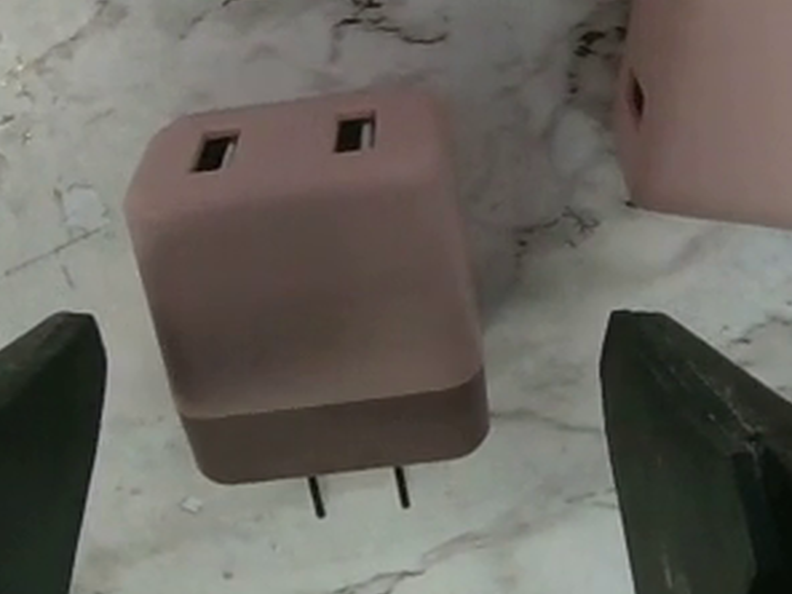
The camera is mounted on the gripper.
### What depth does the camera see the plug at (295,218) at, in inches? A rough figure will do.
5 in from the camera.

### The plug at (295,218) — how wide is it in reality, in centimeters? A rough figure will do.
Around 4 cm, I'd say.

